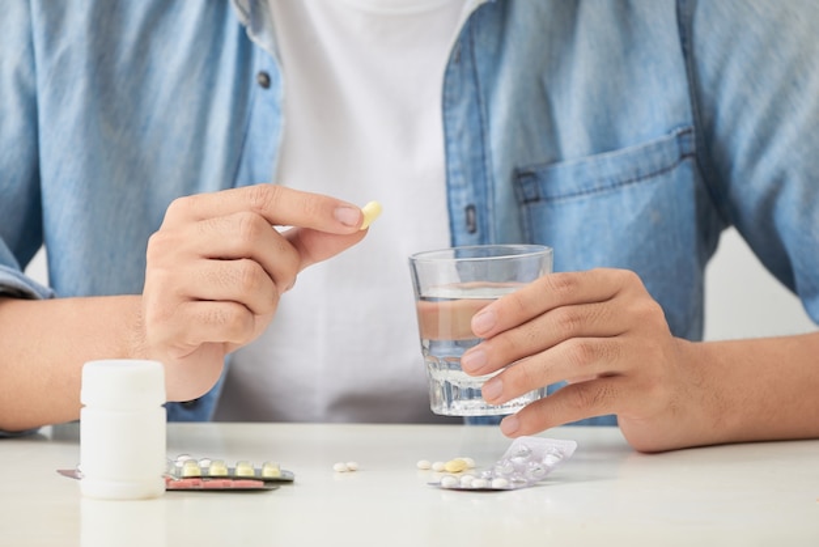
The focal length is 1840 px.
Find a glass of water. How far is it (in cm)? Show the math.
Pixel: (455, 310)
Endpoints: (446, 415), (482, 245)
Apparent size = sqrt((482 - 446)^2 + (415 - 245)^2) = 174 px
Real size ≈ 10.0 cm
Distance = focal length * real size / apparent size = 1840 * 10.0 / 174 = 105.7 cm
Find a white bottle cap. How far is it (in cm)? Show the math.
Pixel: (123, 384)
Endpoints: (83, 384), (164, 384)
Apparent size = 164 - 83 = 81 px
Real size ≈ 4.2 cm
Distance = focal length * real size / apparent size = 1840 * 4.2 / 81 = 95.4 cm
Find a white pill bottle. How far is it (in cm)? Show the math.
Pixel: (122, 429)
Endpoints: (122, 499), (123, 359)
Apparent size = sqrt((123 - 122)^2 + (499 - 359)^2) = 140 px
Real size ≈ 7.3 cm
Distance = focal length * real size / apparent size = 1840 * 7.3 / 140 = 95.9 cm
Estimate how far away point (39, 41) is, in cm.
137.1
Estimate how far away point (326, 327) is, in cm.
138.8
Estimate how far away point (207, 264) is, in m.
1.06
